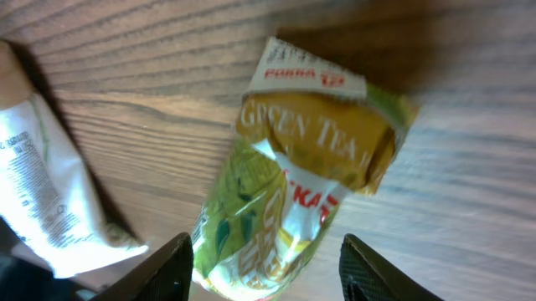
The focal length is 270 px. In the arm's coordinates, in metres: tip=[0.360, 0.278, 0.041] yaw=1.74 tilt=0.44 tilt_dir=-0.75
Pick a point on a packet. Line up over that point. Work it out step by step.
Packet: pixel (322, 125)
Going straight down, the gripper lands at: (264, 248)
Gap right in the image ≈ 0.012 m
Gap up in the image ≈ 0.053 m
Image right, in the arm's axes = (cos(yaw), sin(yaw)) = (cos(1.74), sin(1.74)) = (-0.168, 0.986)
Image up, in the arm's axes = (-sin(yaw), cos(yaw)) = (-0.986, -0.168)
Move = gap right · image right + gap up · image up = 0.012 · (-0.168, 0.986) + 0.053 · (-0.986, -0.168) = (-0.054, 0.003) m
Target = tip + move = (0.360, 0.278) + (-0.054, 0.003) = (0.306, 0.281) m
Length of the move = √((-0.054)² + 0.003²) = 0.054 m
Lined up already (within 0.02 m)? 0.054 ≥ 0.02, so no
